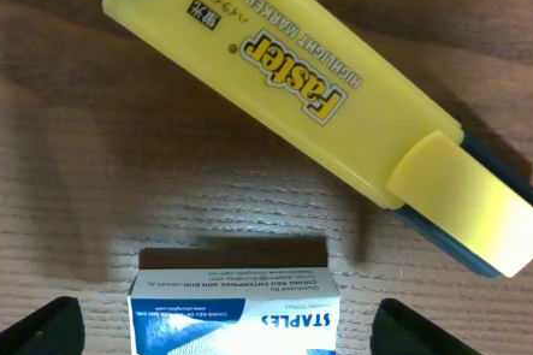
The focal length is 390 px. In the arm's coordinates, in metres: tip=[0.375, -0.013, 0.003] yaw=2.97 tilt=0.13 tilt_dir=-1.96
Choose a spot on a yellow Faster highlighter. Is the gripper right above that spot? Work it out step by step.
Yellow Faster highlighter: pixel (227, 17)
Going straight down, the gripper lands at: (220, 319)
Error right in the picture ≈ 0.000 m
Error up in the picture ≈ 0.068 m
Picture right, in the arm's axes = (cos(yaw), sin(yaw)) = (cos(2.97), sin(2.97)) = (-0.985, 0.171)
Picture up, in the arm's axes = (-sin(yaw), cos(yaw)) = (-0.171, -0.985)
Move = error right * picture right + error up * picture up = 0.000 * (-0.985, 0.171) + 0.068 * (-0.171, -0.985) = (-0.012, -0.067) m
Goal = tip + move = (0.375, -0.013) + (-0.012, -0.067) = (0.363, -0.080) m
Length of the move = sqrt((-0.012)^2 + (-0.067)^2) = 0.068 m
Lined up (within 0.02 m)? 0.068 >= 0.02, so no
